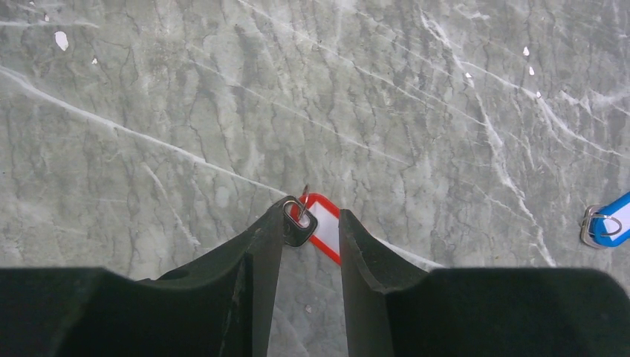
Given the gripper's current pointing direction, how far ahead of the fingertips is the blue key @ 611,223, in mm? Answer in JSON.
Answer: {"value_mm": 17}
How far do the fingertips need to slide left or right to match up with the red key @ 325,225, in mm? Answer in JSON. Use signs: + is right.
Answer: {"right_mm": 8}
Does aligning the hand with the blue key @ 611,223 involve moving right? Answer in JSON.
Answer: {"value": true}
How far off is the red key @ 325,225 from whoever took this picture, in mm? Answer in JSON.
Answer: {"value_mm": 166}
